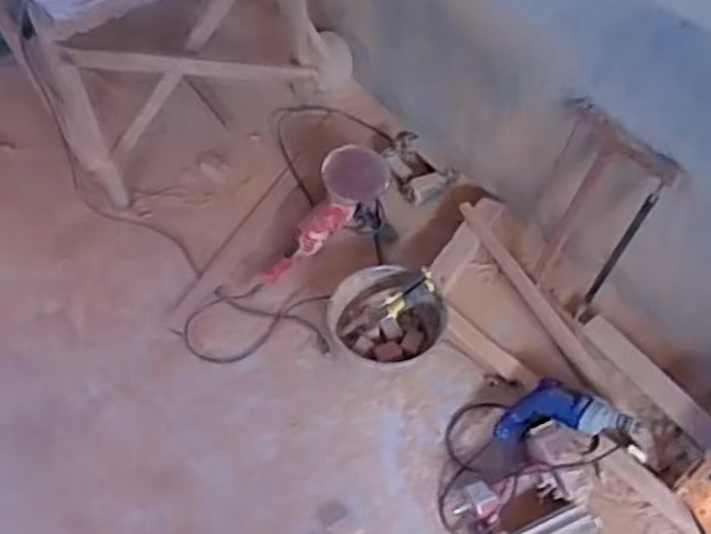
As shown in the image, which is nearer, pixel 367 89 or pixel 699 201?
pixel 699 201

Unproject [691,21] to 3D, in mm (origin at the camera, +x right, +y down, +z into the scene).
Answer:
(565, -412, 1254)

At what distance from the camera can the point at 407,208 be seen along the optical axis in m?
1.956

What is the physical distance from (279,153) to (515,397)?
3.253 feet

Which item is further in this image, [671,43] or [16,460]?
[16,460]

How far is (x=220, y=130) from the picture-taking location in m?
2.164

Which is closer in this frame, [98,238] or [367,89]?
[98,238]

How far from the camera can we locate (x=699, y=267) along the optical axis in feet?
5.295

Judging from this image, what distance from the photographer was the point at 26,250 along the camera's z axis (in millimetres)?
1905

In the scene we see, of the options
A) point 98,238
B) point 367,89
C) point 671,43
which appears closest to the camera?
point 671,43

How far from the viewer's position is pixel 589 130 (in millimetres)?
1526

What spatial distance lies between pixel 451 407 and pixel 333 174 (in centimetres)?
68.0

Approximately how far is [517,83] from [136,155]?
3.359 feet

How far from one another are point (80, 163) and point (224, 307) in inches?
20.71

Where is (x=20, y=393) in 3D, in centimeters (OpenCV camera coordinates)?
(-74.8, 28.2, 165.8)

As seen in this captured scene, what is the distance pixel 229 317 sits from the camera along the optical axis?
1.815 meters

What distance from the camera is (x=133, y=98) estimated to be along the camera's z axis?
2133 mm

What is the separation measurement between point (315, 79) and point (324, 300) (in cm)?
74.6

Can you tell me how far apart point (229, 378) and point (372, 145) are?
757 mm

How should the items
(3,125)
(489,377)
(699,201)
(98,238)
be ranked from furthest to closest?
(3,125) > (98,238) > (489,377) > (699,201)

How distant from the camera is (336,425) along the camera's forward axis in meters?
1.679

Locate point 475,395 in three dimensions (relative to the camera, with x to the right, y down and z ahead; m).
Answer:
(0.271, 0.291, 1.688)

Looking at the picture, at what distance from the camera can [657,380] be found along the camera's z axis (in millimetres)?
1570
